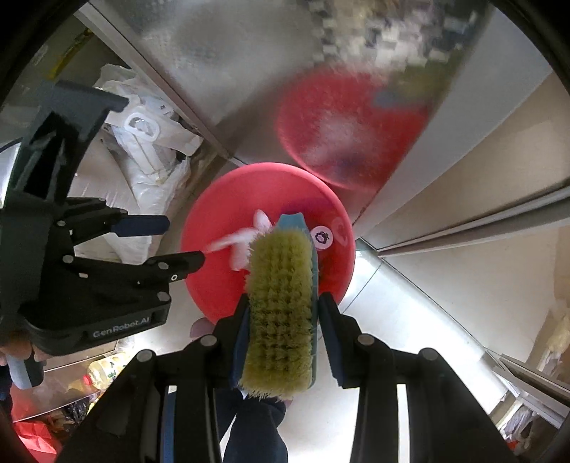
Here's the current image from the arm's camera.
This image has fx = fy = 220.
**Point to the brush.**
(281, 314)

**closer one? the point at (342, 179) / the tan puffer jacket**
no tan puffer jacket in view

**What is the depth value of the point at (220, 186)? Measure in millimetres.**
259 mm

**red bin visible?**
yes

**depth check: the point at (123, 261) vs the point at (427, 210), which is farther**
the point at (123, 261)

